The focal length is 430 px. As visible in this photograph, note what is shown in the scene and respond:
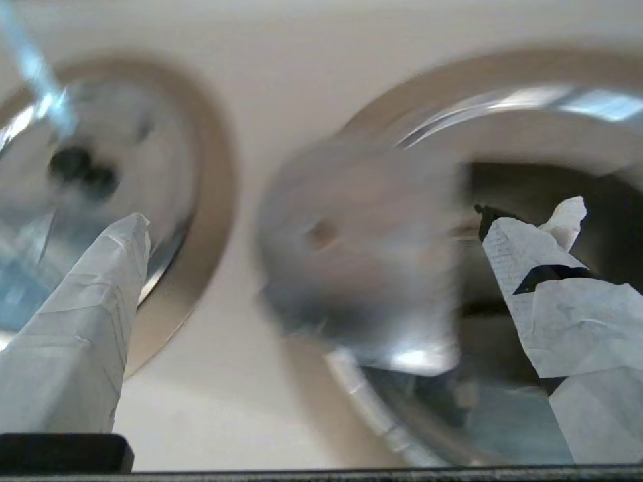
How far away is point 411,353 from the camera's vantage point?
243mm

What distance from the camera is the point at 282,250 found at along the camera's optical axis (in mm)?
289

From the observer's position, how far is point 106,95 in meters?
0.370

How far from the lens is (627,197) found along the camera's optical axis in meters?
0.254

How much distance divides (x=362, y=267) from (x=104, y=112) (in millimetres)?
270

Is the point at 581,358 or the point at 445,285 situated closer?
the point at 581,358

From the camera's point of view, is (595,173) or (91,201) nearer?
(595,173)

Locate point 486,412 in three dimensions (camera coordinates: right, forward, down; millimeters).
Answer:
(86, 233, 89)

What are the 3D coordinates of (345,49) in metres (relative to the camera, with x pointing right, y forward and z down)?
(0.018, 0.326, -0.143)

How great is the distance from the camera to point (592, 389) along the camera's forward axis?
0.081m

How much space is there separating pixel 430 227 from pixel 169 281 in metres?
0.182

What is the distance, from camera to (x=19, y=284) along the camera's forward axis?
1.082 feet

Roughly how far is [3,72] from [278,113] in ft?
1.073

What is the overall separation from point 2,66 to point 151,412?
40.6 centimetres

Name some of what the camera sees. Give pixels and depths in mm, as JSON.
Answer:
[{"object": "blurred lid", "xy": [361, 240], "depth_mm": 273}, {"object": "well", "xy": [554, 187], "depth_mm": 263}]

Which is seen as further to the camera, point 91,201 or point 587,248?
point 91,201

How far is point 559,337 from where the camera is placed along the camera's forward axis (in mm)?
90

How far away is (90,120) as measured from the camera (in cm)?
36.6
